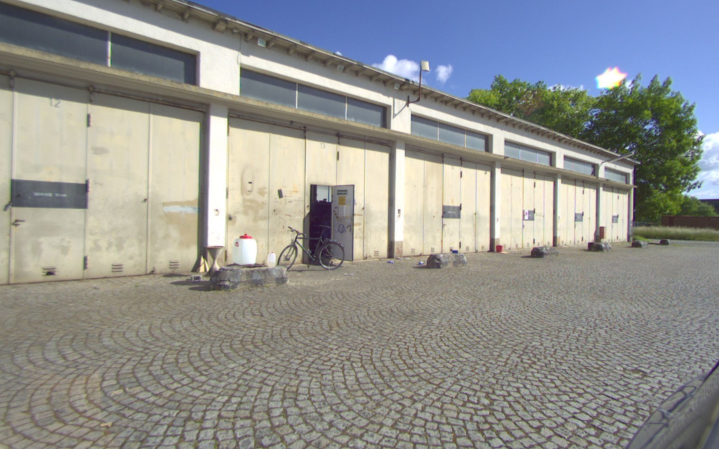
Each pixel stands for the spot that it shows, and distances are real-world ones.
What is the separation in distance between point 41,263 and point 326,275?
5359mm

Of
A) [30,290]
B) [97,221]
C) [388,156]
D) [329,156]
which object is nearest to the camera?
[30,290]

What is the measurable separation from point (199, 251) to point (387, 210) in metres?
6.00

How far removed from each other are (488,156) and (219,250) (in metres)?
11.8

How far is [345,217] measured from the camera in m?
10.8

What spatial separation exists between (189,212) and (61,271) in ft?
8.29

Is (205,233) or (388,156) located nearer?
(205,233)

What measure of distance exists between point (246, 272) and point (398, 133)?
7.11 metres

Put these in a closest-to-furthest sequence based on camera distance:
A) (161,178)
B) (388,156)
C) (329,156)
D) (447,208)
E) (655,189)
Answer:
1. (161,178)
2. (329,156)
3. (388,156)
4. (447,208)
5. (655,189)

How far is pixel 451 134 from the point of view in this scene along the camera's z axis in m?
18.1

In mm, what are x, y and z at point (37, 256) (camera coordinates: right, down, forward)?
(-5830, 563, 7014)

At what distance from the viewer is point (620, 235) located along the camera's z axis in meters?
26.7

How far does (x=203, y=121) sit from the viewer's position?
881cm

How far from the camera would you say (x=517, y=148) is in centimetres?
1791

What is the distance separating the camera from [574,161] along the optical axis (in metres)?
22.0

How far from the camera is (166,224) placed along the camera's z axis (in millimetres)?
8372

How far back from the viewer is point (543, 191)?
64.1 ft

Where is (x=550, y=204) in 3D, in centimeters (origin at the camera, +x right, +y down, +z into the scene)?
(972, -97, 1995)

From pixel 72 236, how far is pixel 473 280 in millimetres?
8146

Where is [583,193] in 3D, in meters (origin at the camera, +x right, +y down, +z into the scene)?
(12.96, -1.75, 22.68)

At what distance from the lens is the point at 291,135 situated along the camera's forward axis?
33.7ft

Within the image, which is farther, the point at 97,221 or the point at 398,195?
the point at 398,195

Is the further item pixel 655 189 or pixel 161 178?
pixel 655 189
